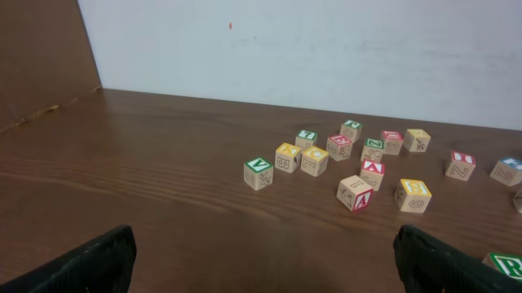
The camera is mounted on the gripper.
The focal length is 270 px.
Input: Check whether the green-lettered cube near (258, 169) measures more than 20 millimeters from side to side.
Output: Yes
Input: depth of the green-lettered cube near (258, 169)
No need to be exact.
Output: Approximately 36 centimeters
